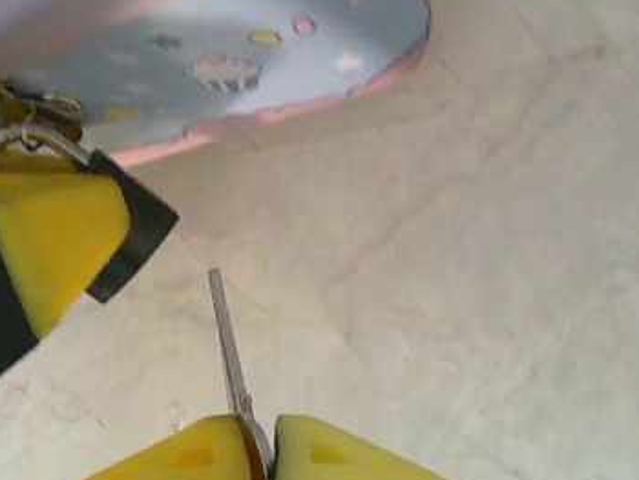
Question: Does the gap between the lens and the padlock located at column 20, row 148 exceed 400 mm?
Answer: no

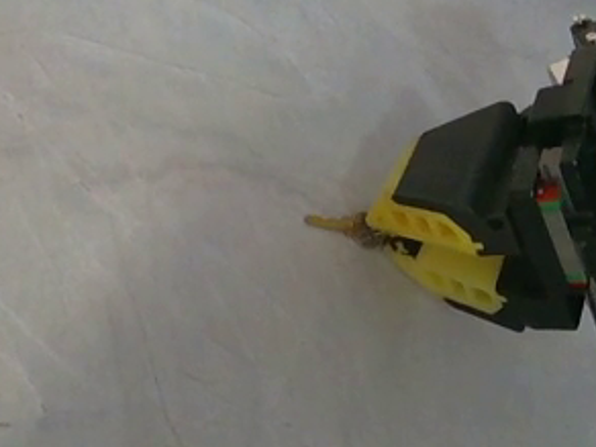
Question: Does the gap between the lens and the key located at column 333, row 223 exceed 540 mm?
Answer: no

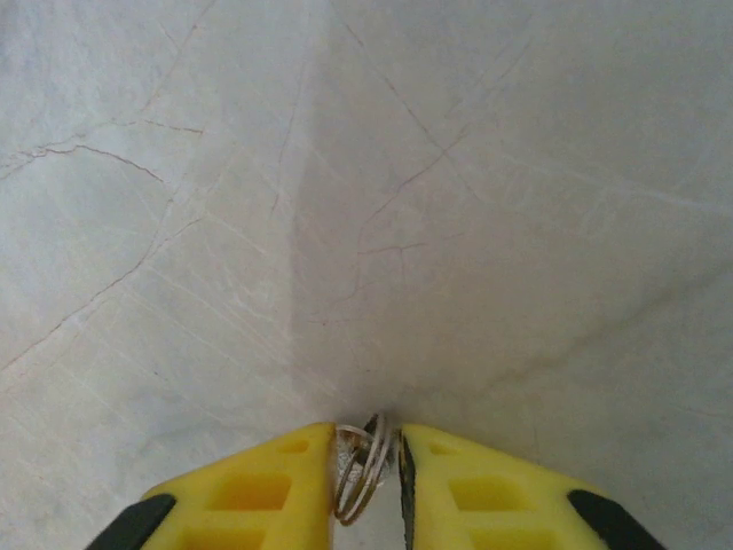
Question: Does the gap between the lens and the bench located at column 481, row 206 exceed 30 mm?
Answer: yes

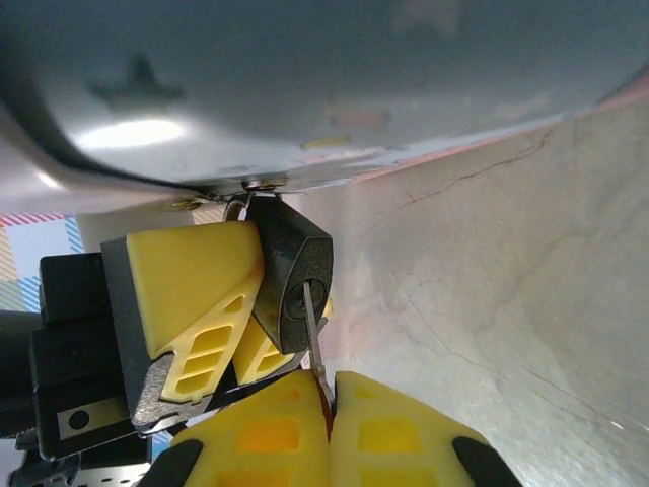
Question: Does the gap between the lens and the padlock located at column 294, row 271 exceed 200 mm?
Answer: no

